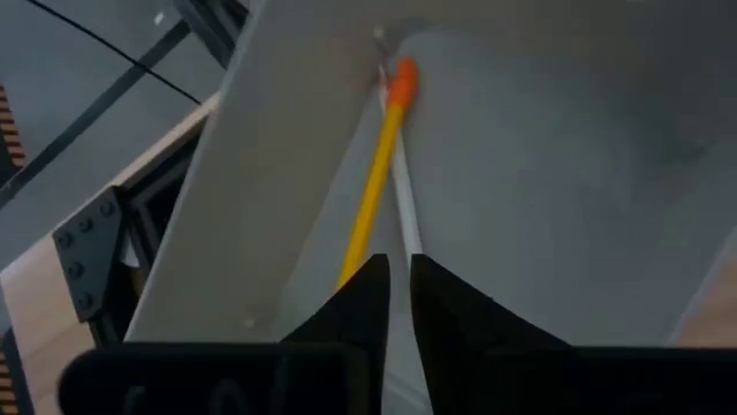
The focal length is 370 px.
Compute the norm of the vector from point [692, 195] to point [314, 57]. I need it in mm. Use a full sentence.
Measured in 3D, the distance from point [692, 195] to point [314, 57] is 150 mm.
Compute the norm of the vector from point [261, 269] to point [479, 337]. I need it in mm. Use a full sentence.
Measured in 3D, the distance from point [261, 269] to point [479, 337] is 132 mm.
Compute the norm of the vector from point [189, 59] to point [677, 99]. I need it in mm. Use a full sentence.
Measured in 3D, the distance from point [189, 59] to point [677, 99] is 1524 mm.
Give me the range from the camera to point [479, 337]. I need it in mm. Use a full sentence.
The camera is separated from point [479, 337] by 61 mm.
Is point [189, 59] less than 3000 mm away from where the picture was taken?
yes
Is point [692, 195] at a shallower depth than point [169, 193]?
yes
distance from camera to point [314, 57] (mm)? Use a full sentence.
The distance from the camera to point [314, 57] is 140 mm.
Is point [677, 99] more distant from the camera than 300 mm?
no
